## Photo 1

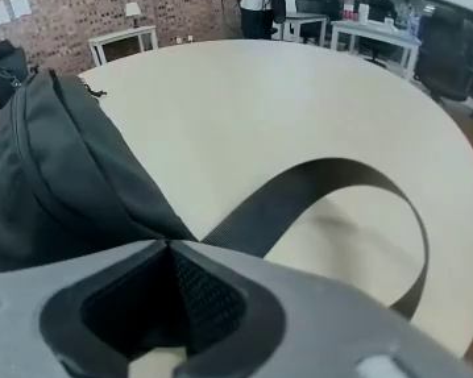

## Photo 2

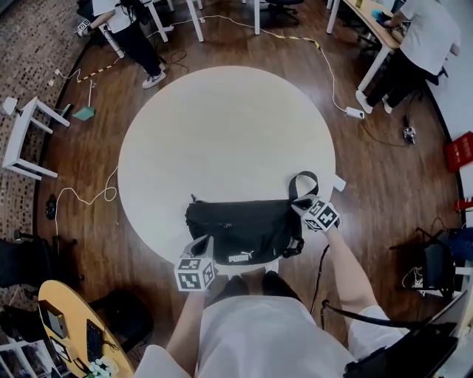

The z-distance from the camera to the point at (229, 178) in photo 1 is 0.2 m.
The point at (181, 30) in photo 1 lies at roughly 2.6 m from the camera.
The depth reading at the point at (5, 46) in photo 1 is 0.7 m.
